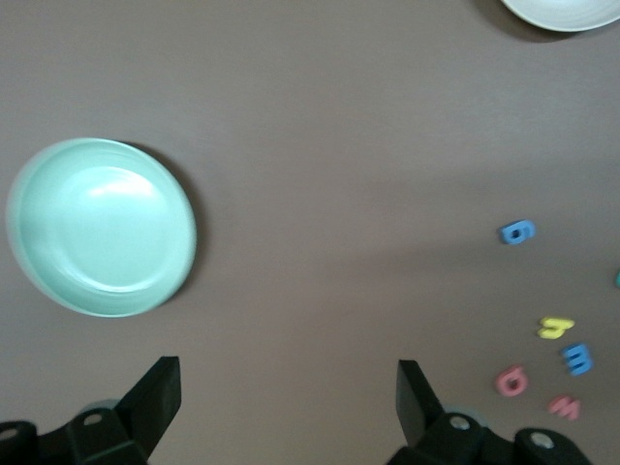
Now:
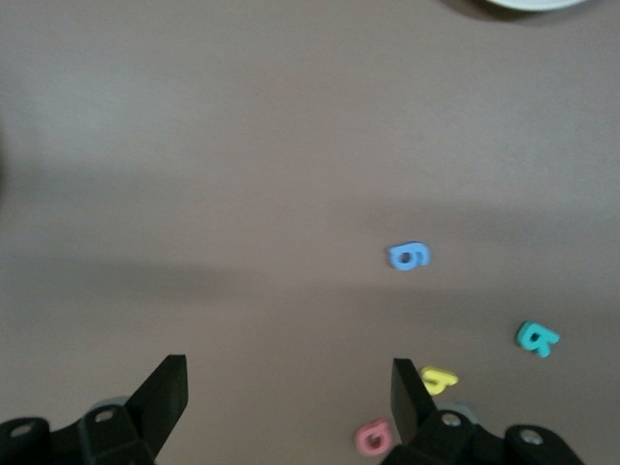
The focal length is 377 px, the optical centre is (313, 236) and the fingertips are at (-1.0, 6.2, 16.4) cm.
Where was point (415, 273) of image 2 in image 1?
[524, 244]
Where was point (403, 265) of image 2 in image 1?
[514, 239]
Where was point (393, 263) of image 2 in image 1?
[506, 240]
